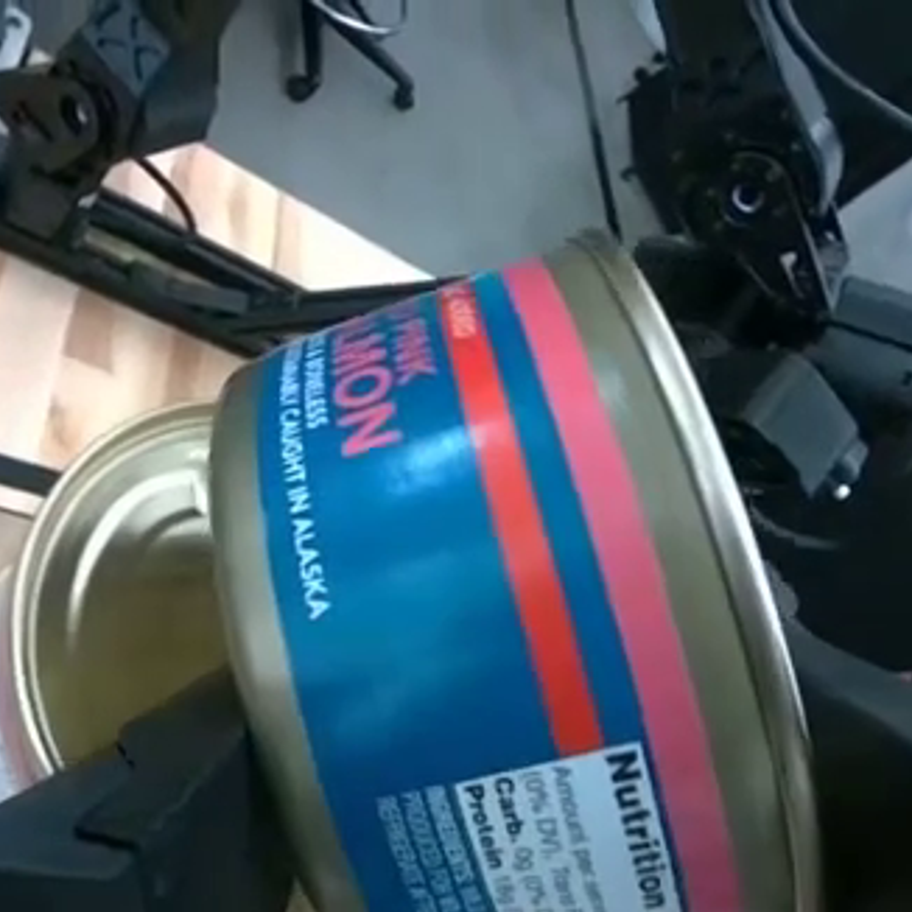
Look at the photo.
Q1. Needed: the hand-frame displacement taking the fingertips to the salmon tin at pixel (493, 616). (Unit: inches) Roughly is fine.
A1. Shift 0 inches left, 1 inch up and 1 inch back.

